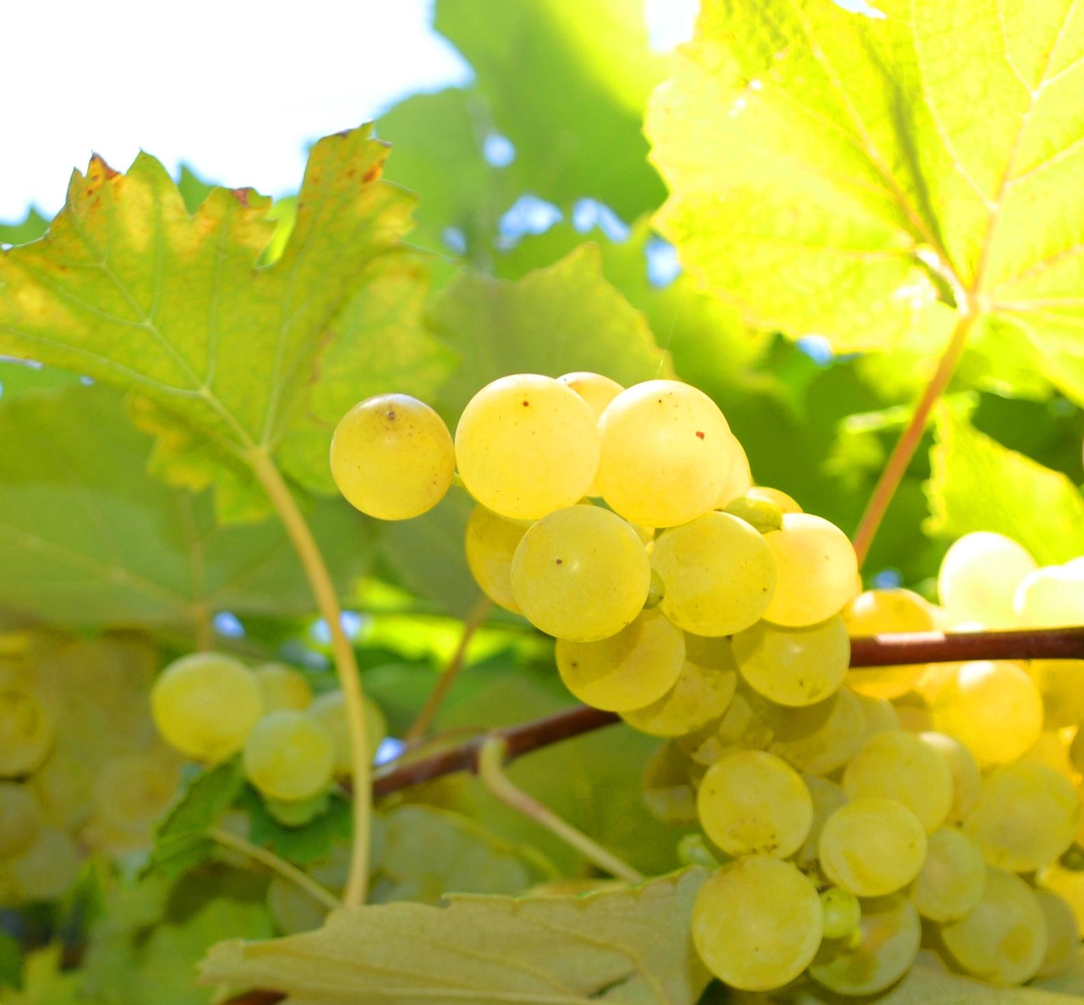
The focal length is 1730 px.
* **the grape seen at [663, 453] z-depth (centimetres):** 17.6
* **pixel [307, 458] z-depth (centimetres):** 24.8
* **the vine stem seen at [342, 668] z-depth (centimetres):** 23.6
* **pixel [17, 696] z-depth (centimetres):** 27.3
